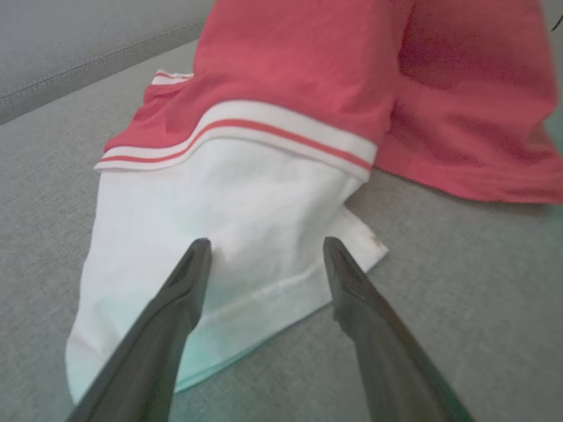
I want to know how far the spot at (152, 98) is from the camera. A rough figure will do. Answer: 18cm
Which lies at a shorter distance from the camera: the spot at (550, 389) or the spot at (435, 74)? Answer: The spot at (550, 389)
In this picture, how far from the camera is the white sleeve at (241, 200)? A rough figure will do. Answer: 12cm
